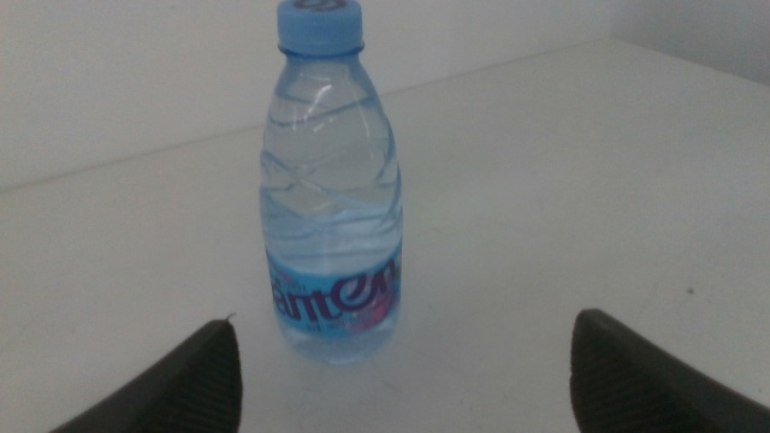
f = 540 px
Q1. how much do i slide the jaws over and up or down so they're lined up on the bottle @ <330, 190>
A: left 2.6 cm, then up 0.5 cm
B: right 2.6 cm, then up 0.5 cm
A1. A

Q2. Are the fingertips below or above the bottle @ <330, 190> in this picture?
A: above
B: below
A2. B

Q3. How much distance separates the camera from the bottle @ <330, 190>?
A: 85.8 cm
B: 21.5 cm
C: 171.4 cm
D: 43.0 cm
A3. B

